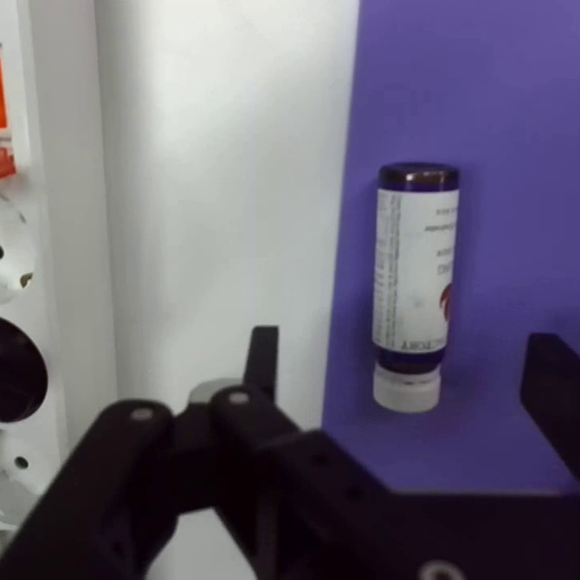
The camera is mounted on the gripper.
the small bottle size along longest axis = 8.5 cm.
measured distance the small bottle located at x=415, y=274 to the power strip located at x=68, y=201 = 11.2 cm.
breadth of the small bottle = 2.4 cm.
